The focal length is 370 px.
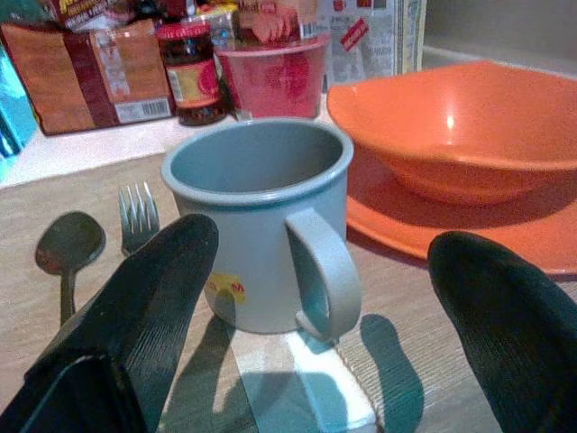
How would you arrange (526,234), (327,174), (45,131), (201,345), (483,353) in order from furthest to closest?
(45,131) > (526,234) > (201,345) > (327,174) > (483,353)

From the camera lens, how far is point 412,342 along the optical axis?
169mm

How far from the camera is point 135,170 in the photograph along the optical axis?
339mm

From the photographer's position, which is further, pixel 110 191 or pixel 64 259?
pixel 110 191

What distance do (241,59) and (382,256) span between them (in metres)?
0.262

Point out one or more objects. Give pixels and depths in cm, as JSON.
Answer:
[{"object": "fork", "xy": [137, 211], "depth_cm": 27.4}, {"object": "mug", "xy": [261, 225], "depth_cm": 13.5}, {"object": "spoon", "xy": [68, 248], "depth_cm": 24.1}]

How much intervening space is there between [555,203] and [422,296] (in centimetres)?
12.0

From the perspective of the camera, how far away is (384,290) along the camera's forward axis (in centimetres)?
19.4

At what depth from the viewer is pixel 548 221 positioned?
0.217 metres

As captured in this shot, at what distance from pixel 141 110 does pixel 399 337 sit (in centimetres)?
41.4

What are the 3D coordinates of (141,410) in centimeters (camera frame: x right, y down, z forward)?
(-2.6, 3.4, 6.3)

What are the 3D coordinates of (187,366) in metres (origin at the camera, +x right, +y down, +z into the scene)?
(-0.049, 0.070, 0.168)

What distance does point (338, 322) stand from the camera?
5.12 inches

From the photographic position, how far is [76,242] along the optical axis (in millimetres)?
245

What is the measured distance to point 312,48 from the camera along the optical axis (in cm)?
37.3

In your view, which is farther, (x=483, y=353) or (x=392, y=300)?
(x=392, y=300)

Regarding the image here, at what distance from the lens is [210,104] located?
0.427 m

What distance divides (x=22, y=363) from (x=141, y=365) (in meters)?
0.160
